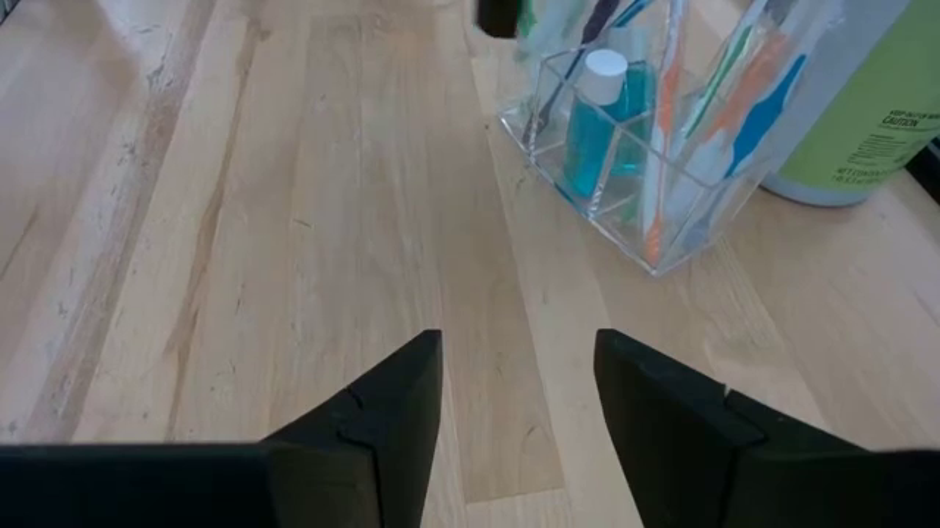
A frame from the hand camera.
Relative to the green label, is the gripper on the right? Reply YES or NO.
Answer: NO
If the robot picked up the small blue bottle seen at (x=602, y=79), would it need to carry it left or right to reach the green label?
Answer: right
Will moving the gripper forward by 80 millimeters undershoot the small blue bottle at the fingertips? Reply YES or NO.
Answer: YES
